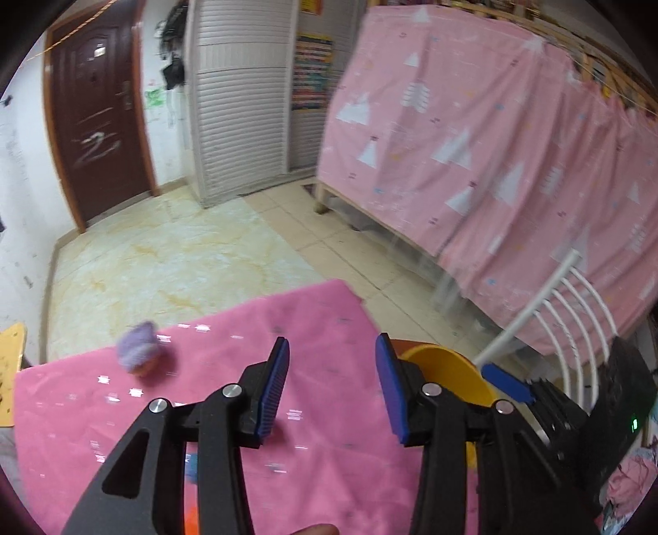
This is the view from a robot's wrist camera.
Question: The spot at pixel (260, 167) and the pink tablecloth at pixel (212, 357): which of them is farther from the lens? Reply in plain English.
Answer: My answer is the spot at pixel (260, 167).

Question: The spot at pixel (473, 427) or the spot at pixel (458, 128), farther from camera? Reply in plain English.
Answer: My answer is the spot at pixel (458, 128).

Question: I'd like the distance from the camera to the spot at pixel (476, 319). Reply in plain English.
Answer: It's 119.7 centimeters away.

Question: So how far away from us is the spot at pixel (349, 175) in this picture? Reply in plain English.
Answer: The camera is 138.7 centimeters from the spot at pixel (349, 175).

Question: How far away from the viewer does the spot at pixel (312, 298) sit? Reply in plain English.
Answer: Looks like 30.4 centimeters.

